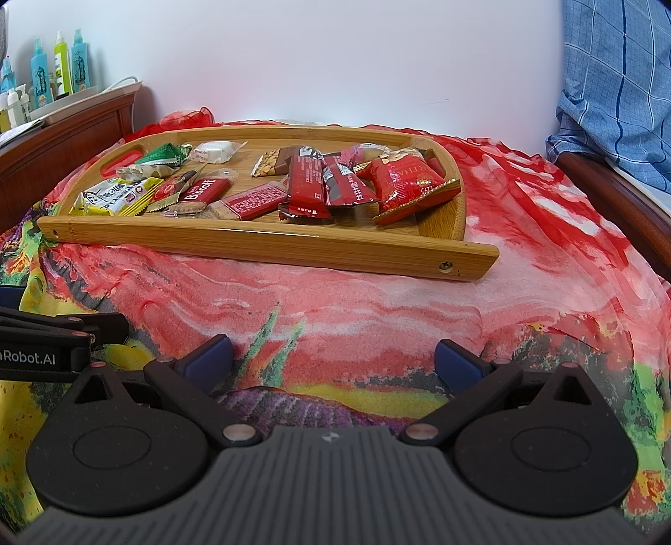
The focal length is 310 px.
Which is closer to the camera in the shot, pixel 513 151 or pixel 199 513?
pixel 199 513

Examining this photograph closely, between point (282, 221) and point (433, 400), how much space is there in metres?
0.15

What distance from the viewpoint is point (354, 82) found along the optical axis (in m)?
0.55

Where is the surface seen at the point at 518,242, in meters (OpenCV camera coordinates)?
(0.152, -0.019, 0.221)

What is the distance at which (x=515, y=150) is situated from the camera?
1.801 feet

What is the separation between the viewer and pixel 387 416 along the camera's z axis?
0.406 ft

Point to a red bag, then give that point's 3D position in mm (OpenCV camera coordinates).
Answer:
(407,182), at (50, -56, 200)

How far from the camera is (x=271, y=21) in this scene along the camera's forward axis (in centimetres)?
47.9

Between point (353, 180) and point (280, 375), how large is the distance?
0.455ft

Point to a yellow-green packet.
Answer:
[113,197]

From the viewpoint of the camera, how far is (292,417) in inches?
4.57

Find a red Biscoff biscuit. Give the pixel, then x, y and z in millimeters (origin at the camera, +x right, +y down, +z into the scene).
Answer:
(201, 193), at (-104, -59, 232)

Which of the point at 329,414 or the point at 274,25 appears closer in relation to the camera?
the point at 329,414

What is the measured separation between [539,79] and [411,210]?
1.943 ft

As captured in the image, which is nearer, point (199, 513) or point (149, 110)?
point (199, 513)

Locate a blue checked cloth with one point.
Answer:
[621, 84]

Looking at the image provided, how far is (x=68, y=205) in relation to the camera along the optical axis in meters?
0.21

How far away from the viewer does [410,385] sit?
0.444 ft

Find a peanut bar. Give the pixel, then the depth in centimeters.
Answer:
(273, 162), 28.6 centimeters

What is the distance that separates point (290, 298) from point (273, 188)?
110mm

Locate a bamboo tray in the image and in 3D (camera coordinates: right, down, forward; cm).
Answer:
[269, 247], at (-3.7, -1.1, 18.1)

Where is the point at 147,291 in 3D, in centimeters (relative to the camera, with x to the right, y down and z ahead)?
(-11.5, 1.6, 17.2)

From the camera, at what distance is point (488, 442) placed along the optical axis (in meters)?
0.05
